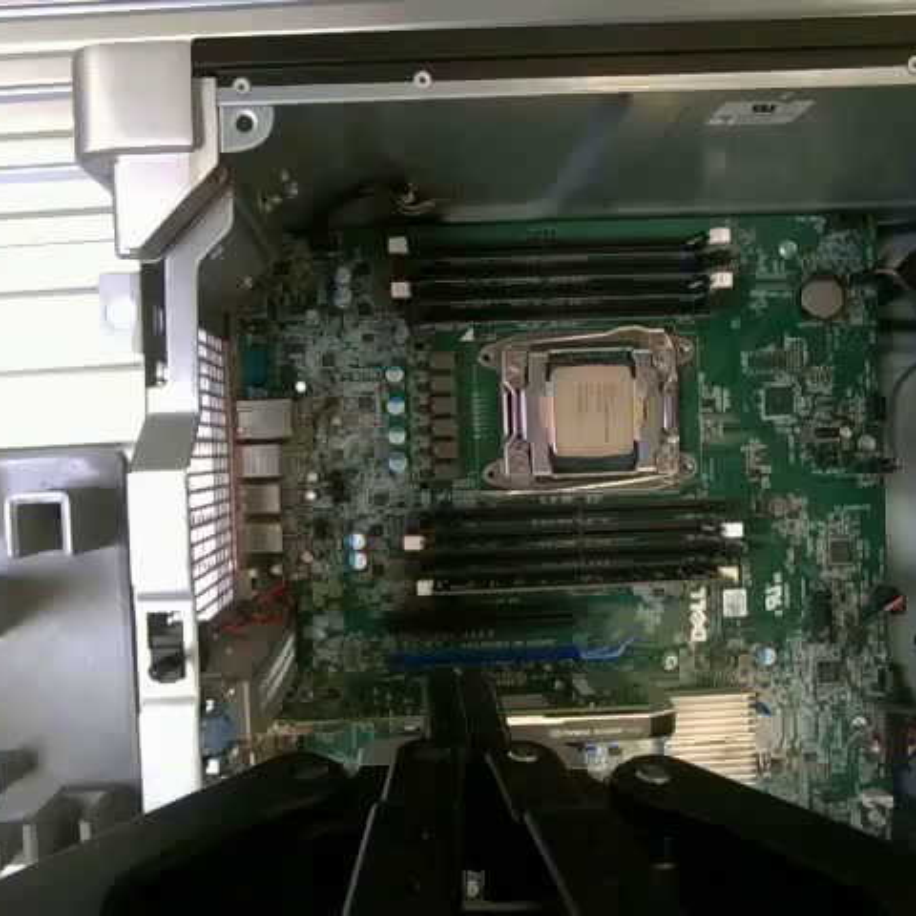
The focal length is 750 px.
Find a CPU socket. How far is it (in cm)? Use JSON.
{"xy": [588, 399], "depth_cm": 35.1}
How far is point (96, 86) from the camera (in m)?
0.21
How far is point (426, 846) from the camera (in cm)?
8.3
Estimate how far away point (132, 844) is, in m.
0.08
